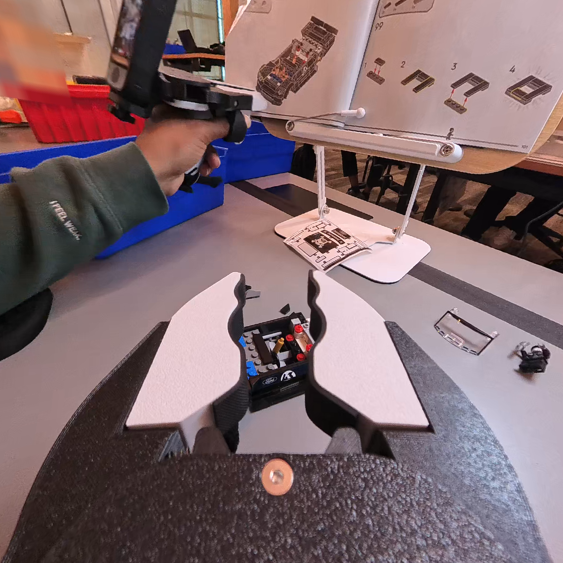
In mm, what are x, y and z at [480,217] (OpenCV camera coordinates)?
(1385, -434, 1893)

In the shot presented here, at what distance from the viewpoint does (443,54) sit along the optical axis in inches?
10.66

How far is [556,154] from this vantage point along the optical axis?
1207 mm

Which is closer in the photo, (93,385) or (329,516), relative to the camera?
(329,516)

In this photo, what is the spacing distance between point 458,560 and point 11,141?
936 millimetres

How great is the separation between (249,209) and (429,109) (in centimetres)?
33.2

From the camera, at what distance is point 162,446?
2.21 inches

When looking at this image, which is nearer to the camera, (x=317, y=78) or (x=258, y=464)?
(x=258, y=464)

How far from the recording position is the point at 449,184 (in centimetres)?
189.0

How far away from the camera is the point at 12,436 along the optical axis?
0.589 feet

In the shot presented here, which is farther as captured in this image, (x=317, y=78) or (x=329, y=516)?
(x=317, y=78)

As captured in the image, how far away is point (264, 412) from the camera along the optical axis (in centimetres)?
20.5

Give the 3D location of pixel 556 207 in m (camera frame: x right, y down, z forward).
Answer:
(1.208, -0.318, 1.202)

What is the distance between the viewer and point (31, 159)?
412 millimetres

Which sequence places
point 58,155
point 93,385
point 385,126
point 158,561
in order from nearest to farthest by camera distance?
1. point 158,561
2. point 93,385
3. point 385,126
4. point 58,155

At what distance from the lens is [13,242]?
226 millimetres

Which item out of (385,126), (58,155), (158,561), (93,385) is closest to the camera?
(158,561)

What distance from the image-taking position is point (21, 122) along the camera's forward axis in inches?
29.61

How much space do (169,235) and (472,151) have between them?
410mm

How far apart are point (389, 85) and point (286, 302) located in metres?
0.261

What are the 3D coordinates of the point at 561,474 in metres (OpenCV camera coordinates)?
(0.195, 0.136, 0.182)

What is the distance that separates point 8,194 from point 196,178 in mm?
182

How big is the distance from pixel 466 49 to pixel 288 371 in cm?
33.9
